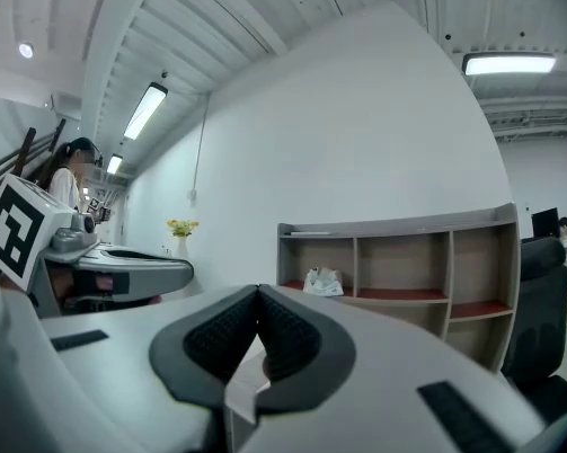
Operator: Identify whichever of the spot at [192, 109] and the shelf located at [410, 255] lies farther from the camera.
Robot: the spot at [192, 109]
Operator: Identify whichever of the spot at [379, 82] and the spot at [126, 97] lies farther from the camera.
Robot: the spot at [126, 97]
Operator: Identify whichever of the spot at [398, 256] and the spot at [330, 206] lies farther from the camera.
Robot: the spot at [330, 206]
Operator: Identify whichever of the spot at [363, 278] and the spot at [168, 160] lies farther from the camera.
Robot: the spot at [168, 160]
